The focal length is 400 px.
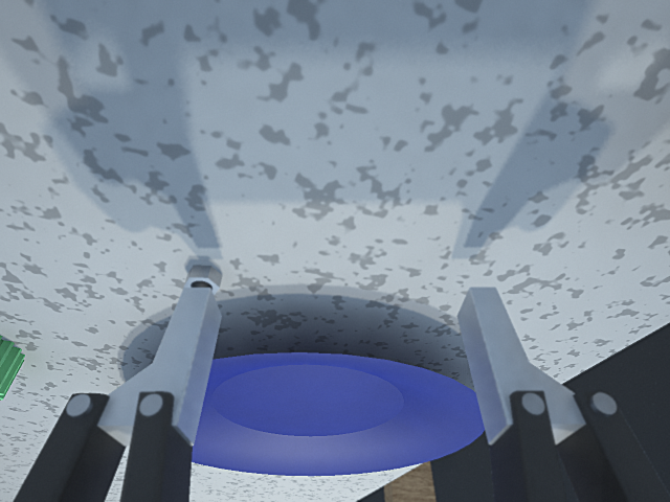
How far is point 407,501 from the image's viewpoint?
1.821 meters

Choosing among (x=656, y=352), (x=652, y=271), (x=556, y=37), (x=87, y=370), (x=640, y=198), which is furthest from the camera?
(x=656, y=352)

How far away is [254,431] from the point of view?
232 millimetres

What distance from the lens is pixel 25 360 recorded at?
17.2 cm

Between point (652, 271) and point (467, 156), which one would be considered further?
point (652, 271)

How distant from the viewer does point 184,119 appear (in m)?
0.087

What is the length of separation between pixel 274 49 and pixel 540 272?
0.104 metres

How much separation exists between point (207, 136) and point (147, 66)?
0.018 metres

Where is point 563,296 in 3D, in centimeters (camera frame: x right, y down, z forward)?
(8.0, 1.6, 13.9)

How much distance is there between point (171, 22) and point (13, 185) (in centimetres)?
6.3

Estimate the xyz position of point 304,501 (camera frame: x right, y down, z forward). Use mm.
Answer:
(-32, 263, 418)

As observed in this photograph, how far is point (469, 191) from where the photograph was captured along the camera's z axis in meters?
0.103

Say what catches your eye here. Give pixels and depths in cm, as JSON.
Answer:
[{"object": "nut", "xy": [203, 275], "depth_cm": 12.1}, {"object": "plate", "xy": [330, 415], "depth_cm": 21.4}]

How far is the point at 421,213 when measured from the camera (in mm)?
109

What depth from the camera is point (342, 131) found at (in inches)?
3.52

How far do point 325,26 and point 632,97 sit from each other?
6.6 cm

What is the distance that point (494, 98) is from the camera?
0.084m
